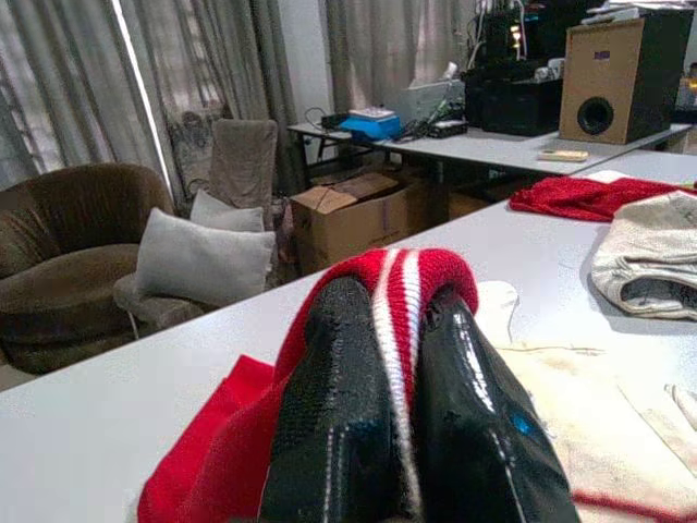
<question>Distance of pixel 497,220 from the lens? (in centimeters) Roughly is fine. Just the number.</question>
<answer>89</answer>
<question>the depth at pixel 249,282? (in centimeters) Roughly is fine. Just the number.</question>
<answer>110</answer>
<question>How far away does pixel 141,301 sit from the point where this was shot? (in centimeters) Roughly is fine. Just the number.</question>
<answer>122</answer>
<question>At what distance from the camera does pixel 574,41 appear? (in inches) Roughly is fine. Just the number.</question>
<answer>48</answer>
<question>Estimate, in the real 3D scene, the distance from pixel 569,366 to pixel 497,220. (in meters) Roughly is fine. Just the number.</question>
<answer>0.48</answer>
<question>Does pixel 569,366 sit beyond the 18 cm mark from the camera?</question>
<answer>Yes.</answer>
